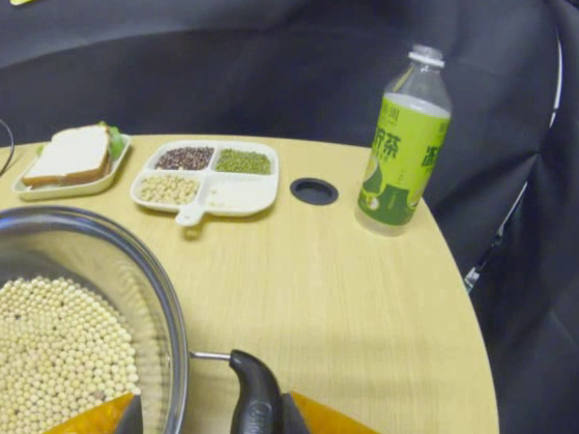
Prompt: camera distance: point (73, 227) less than point (430, 225)?
Options: Yes | No
Response: Yes

Prompt: Is point (38, 378) less than 10 inches from the camera?
Options: Yes | No
Response: Yes

Prompt: camera to point (355, 162) distance pls
Options: 9 inches | 4 inches | 19 inches
Response: 19 inches

Prompt: What's the range from the camera to point (52, 95)?
Options: 20 inches | 13 inches
Response: 20 inches

